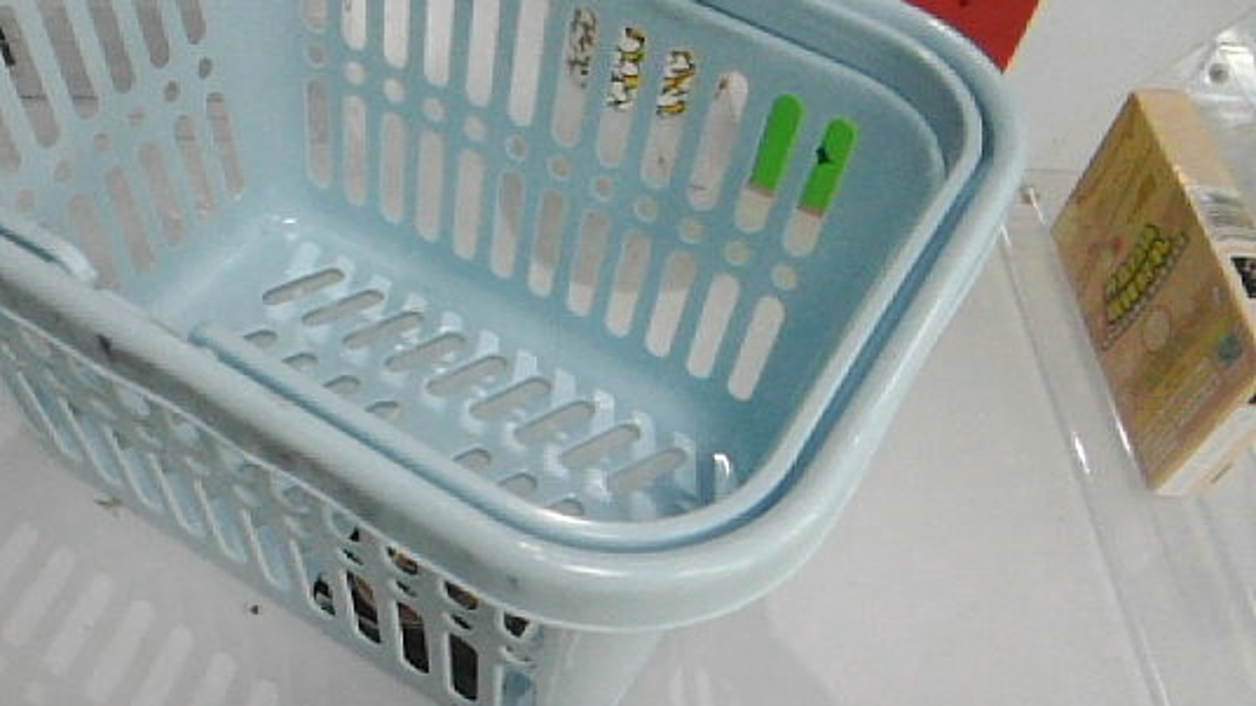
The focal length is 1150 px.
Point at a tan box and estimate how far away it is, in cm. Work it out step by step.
Pixel: (1154, 233)
Endpoints: (1116, 122), (1236, 458)
Apparent size = √((1236 - 1116)² + (458 - 122)²) = 357 px
True size ≈ 15.8 cm
Depth = focal length · true size / apparent size = 1150 · 15.8 / 357 = 50.9 cm
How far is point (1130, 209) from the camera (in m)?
0.50
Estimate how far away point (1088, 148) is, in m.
0.60
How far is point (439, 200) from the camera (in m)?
0.49
